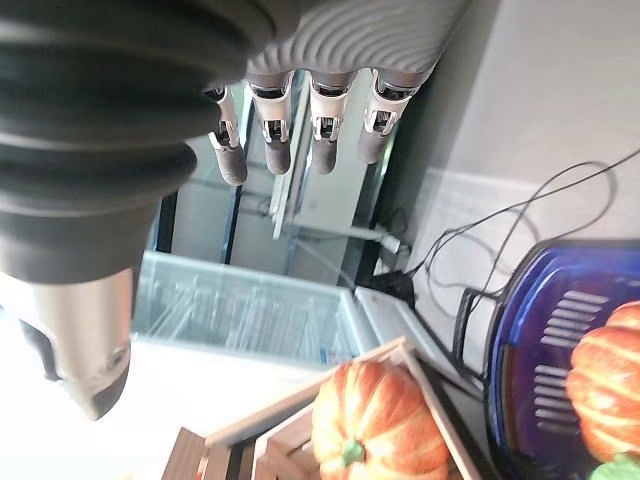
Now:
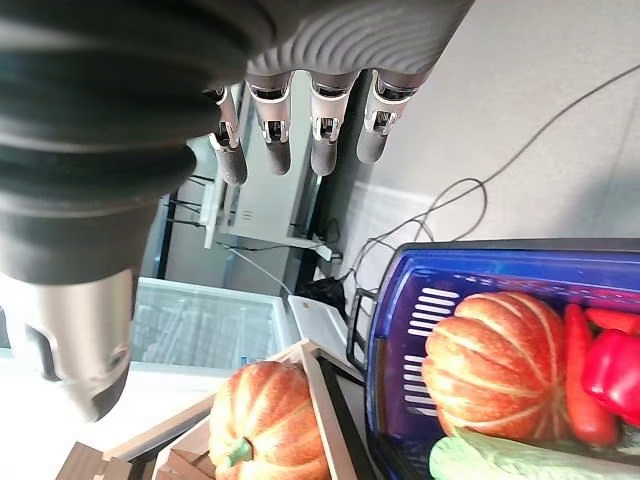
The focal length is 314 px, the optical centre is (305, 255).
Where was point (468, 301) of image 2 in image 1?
[632, 309]
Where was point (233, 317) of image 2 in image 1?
[301, 307]
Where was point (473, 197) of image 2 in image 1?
[595, 184]
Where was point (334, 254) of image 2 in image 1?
[401, 246]
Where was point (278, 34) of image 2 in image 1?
on the gripper
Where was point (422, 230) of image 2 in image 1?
[521, 221]
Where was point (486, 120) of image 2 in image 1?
[608, 95]
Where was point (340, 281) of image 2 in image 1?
[408, 274]
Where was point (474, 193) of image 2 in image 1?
[596, 179]
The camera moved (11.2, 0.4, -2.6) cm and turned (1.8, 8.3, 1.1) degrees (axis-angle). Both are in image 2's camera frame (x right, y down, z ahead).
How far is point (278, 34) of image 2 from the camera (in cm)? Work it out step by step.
Match in image 1: it moves with the camera, so can't triangulate
Depth by eye ≈ 7.1 cm
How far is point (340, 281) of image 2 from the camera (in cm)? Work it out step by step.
Match in image 1: (408, 274)
Lens distortion: small
Corrected for the turn = (408, 274) rotated by (-1.8, -8.3, -1.1) degrees = (360, 282)
Shift in x = 360 − 340 = 20 px
Pixels from centre = 360 − 305 = 55 px
Depth = (focal length × move right − pixels from centre × move ahead) / shift = (314 × 11.2 − 55 × (-2.6)) / 20 = (3516.8 − (-143)) / 20 = 3659.8 / 20 = 183.0 cm
